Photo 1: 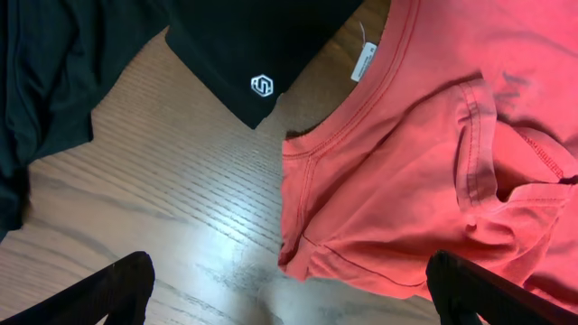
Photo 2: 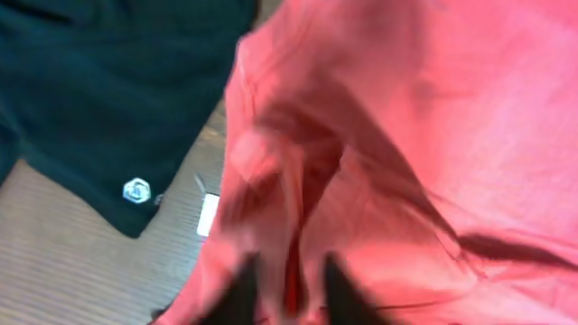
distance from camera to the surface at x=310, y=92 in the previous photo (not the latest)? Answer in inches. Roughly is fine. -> about 10 inches
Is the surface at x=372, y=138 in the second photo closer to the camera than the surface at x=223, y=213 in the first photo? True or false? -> true
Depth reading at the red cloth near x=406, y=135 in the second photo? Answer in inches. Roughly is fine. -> about 8 inches
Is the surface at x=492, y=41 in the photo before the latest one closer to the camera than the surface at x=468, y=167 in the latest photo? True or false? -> false
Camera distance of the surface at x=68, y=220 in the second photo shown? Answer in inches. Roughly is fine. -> about 9 inches
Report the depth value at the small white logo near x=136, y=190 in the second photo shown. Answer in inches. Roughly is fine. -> about 8 inches
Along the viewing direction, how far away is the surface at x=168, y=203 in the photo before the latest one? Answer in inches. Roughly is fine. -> about 10 inches
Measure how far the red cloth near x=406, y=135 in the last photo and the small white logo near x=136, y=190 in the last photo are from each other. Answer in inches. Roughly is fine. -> about 8 inches
